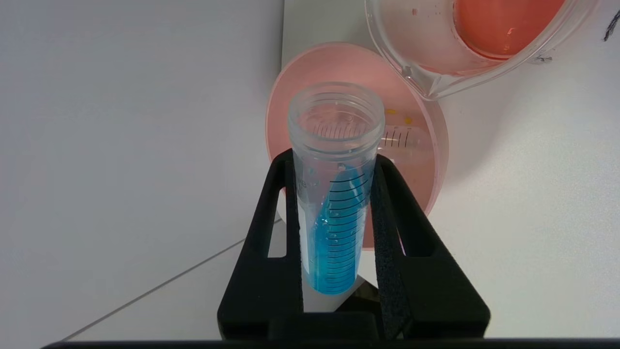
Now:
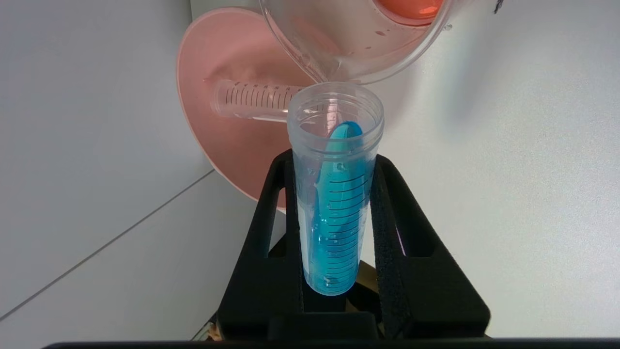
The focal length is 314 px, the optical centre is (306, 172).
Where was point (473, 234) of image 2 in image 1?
[593, 303]
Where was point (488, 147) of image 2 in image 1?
[605, 189]
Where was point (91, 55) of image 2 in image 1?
[197, 95]
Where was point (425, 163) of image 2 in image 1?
[522, 210]
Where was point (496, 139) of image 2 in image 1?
[617, 180]
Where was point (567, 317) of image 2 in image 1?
out of view
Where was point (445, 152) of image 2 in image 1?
[547, 197]
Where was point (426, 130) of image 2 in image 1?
[523, 171]
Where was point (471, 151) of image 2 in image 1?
[582, 195]
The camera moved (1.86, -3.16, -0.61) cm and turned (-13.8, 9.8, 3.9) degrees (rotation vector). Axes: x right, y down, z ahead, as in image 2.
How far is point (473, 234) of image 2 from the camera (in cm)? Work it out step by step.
Match in image 1: (593, 303)
Lens distortion: small
With the camera's turn undone = (593, 303) rotated by (13.8, -9.8, -3.9) degrees = (499, 196)
Shift in y = 196 - 234 = -38 px
Pixels from centre = 196 - 172 = 24 px
Depth = (focal length * move down - pixels from centre * move ahead) / shift = (314 * (-3.16) - 24 * (-0.61)) / (-38) = (-992.24 - (-14.64)) / (-38) = -977.6 / (-38) = 25.7 cm
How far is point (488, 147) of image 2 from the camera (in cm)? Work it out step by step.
Match in image 1: (605, 189)
Lens distortion: small
With the camera's turn undone = (605, 189) rotated by (13.8, -9.8, -3.9) degrees = (519, 99)
Shift in y = 99 - 147 = -48 px
Pixels from centre = 99 - 172 = -73 px
Depth = (focal length * move down - pixels from centre * move ahead) / shift = (314 * (-3.16) - (-73) * (-0.61)) / (-48) = (-992.24 - 44.53) / (-48) = -1036.77 / (-48) = 21.6 cm
